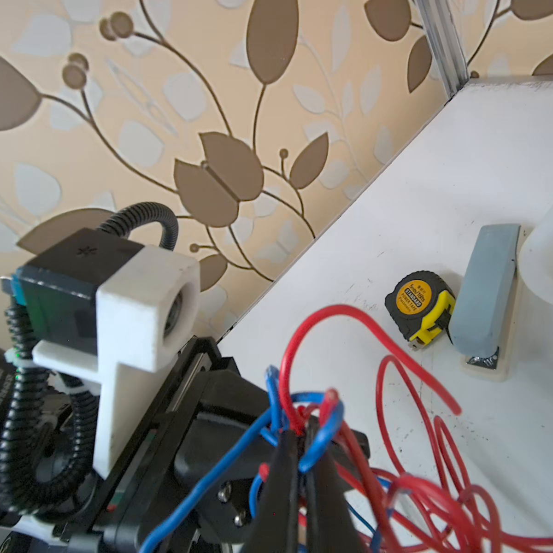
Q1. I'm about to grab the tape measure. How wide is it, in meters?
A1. 0.065m

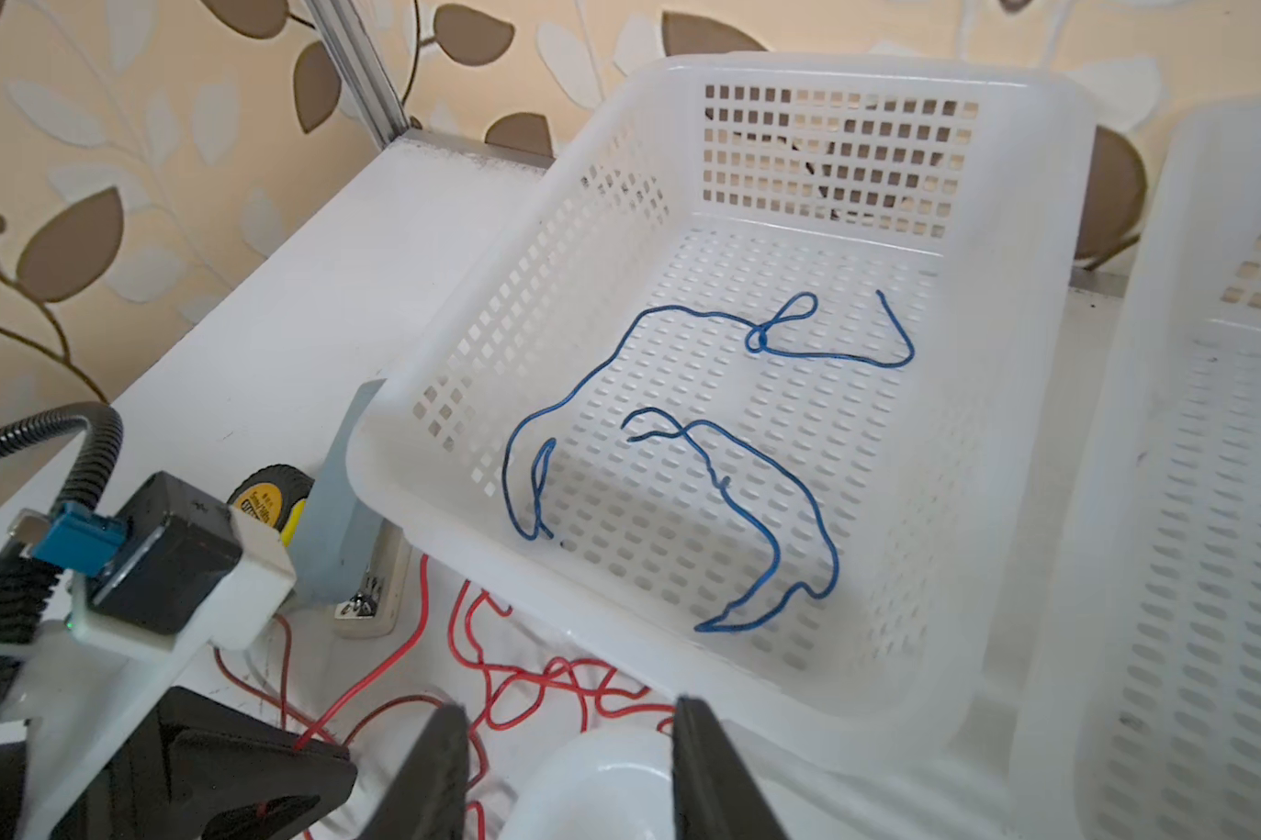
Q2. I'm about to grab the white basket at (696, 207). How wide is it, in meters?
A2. 0.262m

